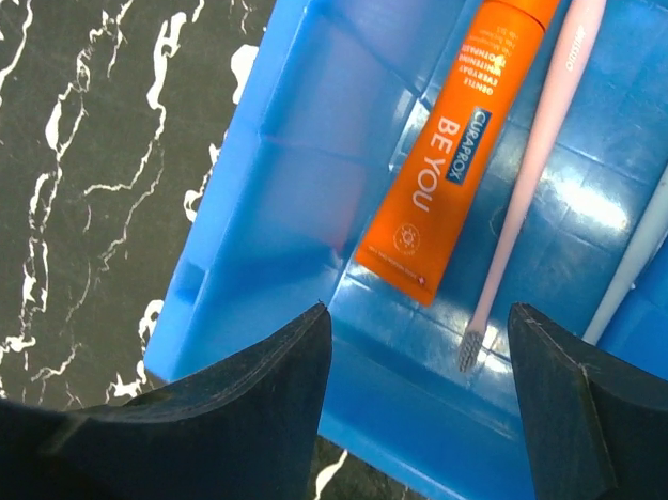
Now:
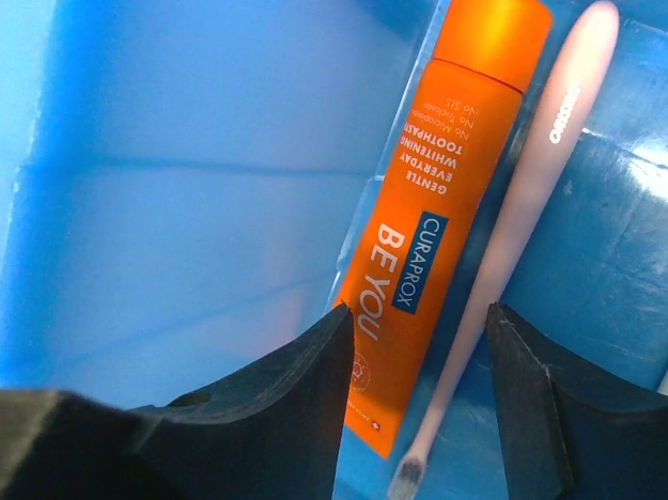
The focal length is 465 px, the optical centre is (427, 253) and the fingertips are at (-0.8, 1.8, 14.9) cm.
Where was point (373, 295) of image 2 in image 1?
[430, 173]
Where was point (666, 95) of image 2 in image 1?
[638, 41]
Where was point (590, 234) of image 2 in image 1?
[587, 137]
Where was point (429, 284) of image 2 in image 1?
[474, 161]
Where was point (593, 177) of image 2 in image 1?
[588, 96]
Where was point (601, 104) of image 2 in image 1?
[595, 46]
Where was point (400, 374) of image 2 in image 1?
[445, 236]
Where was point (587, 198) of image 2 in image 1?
[583, 111]
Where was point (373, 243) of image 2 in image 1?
[433, 133]
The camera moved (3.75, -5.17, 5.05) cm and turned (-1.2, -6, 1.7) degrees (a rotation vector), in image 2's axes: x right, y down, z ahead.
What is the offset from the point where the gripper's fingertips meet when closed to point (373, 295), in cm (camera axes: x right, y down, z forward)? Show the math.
Match in image 1: (430, 173)
Lens distortion: small
Without the rotation = (430, 173) rotated by (1.2, 6, -1.7) degrees = (476, 162)
Disparity in y = 162 - 295 = -133 px
Pixels from centre = 162 - 253 = -91 px
Depth = (focal length · move down - pixels from centre · move ahead) / disparity = (465 · (-5.17) - (-91) · 5.05) / (-133) = (-2404.05 - (-459.55)) / (-133) = -1944.5 / (-133) = 14.6 cm
Right of the camera = (x - centre x) · depth / focal length = (373 - 427) · 14.6 / 465 = -1.7 cm
Down from the camera = (y - centre y) · depth / focal length = (295 - 253) · 14.6 / 465 = 1.3 cm
Offset = (right, down, depth) - fingertips = (-1.7, 1.3, 14.6) - (-0.8, 1.8, 14.9) = (-0.9, -0.5, -0.3) cm
Is that point where the fingertips would close? yes
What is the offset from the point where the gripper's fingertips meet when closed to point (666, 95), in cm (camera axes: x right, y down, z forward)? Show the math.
Match in image 1: (638, 41)
Lens distortion: small
Without the rotation = (638, 41) rotated by (1.2, 6, -1.7) degrees = (695, 10)
Disparity in y = 10 - 95 = -85 px
Pixels from centre = 10 - 253 = -243 px
Depth = (focal length · move down - pixels from centre · move ahead) / disparity = (465 · (-5.17) - (-243) · 5.05) / (-85) = (-2404.05 - (-1227.15)) / (-85) = -1176.9 / (-85) = 13.8 cm
Right of the camera = (x - centre x) · depth / focal length = (666 - 427) · 13.8 / 465 = 7.1 cm
Down from the camera = (y - centre y) · depth / focal length = (95 - 253) · 13.8 / 465 = -4.7 cm
Offset = (right, down, depth) - fingertips = (7.1, -4.7, 13.8) - (-0.8, 1.8, 14.9) = (7.9, -6.5, -1.1) cm
Is that point where the fingertips would close? no
